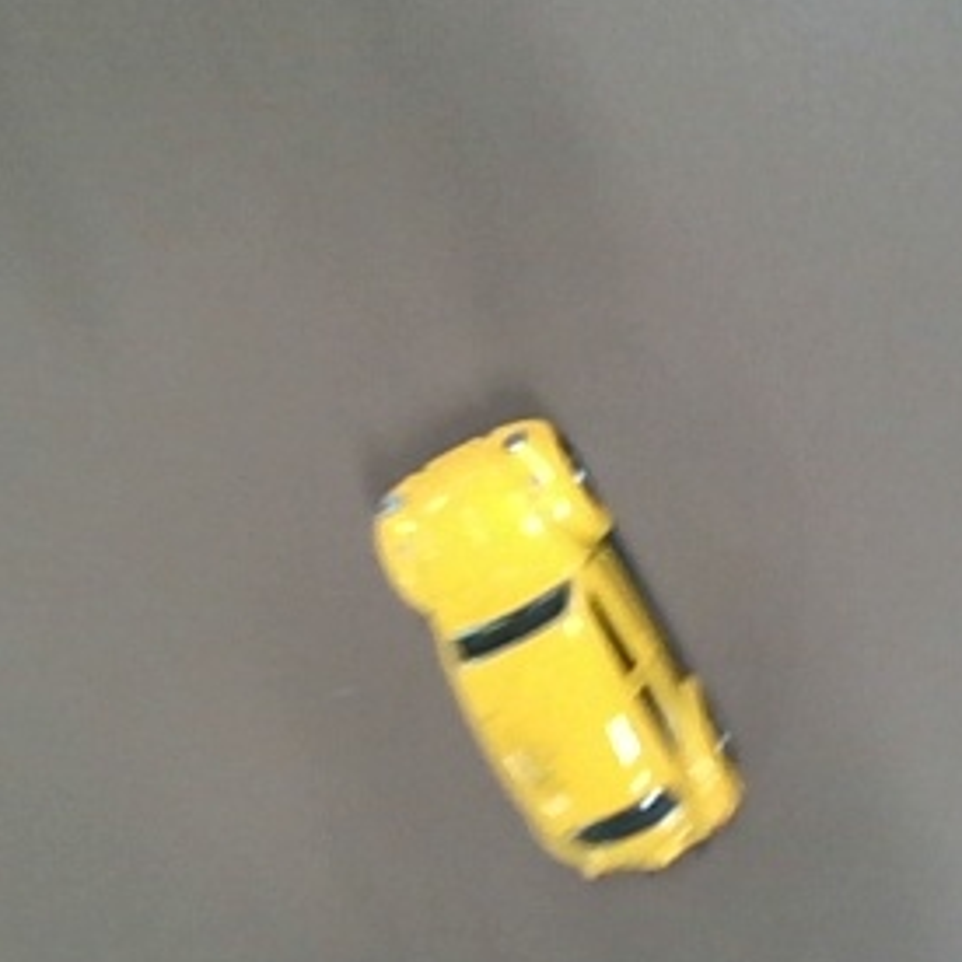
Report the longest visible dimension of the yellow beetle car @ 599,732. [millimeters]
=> 100
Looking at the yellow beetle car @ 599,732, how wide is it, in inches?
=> 1.7
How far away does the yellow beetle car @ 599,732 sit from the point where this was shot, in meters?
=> 0.277
